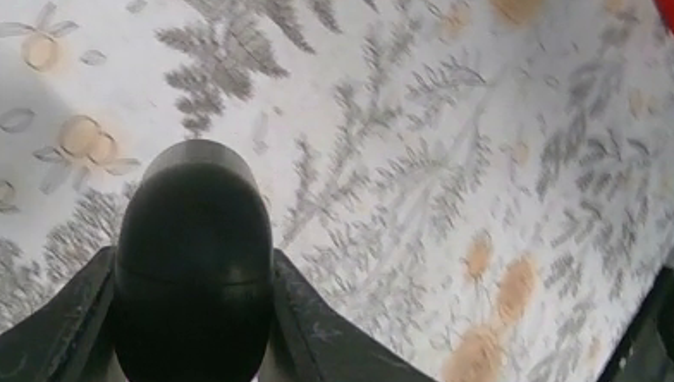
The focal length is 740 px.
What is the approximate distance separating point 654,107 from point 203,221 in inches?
14.19

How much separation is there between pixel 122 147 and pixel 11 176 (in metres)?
0.032

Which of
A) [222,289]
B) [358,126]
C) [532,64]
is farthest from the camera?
[532,64]

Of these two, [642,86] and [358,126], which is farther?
[642,86]

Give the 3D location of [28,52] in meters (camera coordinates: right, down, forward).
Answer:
(-0.074, -0.033, 0.168)

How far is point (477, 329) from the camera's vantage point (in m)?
0.338

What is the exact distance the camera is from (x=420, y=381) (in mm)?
84

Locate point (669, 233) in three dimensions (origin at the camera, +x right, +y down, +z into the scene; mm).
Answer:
(185, 23, 461)

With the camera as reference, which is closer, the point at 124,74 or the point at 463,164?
the point at 124,74

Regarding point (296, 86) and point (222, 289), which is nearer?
point (222, 289)

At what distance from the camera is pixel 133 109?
0.631 ft

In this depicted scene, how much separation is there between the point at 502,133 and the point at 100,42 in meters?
0.188

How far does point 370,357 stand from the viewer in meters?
0.091

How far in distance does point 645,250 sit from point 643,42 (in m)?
0.120

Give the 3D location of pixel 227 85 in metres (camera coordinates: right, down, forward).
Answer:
(-0.032, -0.031, 0.213)

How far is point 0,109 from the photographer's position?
0.544 ft

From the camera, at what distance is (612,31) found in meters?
0.366

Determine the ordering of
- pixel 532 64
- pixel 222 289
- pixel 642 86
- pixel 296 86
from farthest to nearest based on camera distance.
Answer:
pixel 642 86 > pixel 532 64 > pixel 296 86 > pixel 222 289

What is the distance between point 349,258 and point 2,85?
14.2 cm

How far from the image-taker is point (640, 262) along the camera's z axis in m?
0.443

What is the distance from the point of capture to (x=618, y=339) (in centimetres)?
44.3

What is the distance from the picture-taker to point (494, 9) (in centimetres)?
29.8

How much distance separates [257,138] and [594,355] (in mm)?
276
